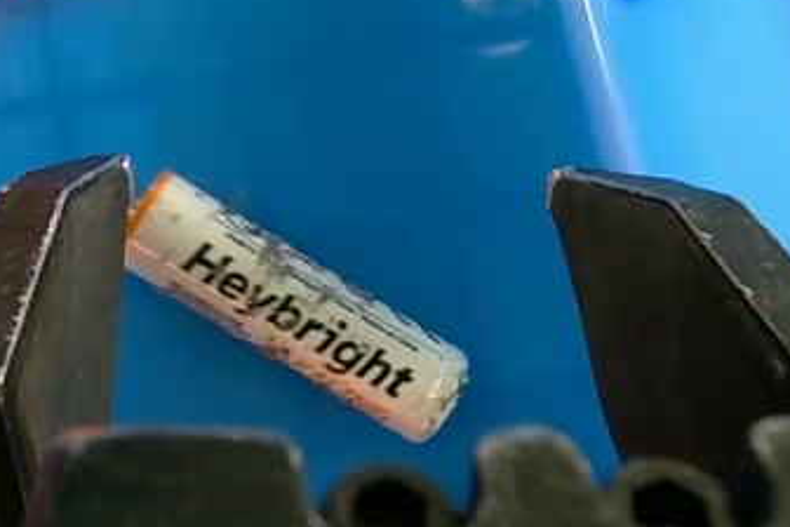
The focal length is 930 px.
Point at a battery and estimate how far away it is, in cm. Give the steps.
Pixel: (295, 335)
Endpoints: (266, 351), (318, 267)
Span in the image = √((318 − 266)² + (351 − 267)²) = 99 px
Actual span ≈ 1.3 cm
Depth = focal length × actual span / span in the image = 930 × 1.3 / 99 = 12.2 cm
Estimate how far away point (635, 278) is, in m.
0.09
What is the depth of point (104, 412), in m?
0.09
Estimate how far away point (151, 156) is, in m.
0.12
